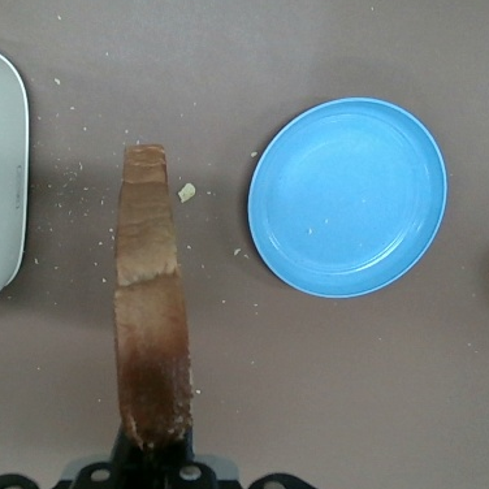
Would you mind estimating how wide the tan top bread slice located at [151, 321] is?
Probably around 0.018 meters.
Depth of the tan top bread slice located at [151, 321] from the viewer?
The depth is 0.130 meters.
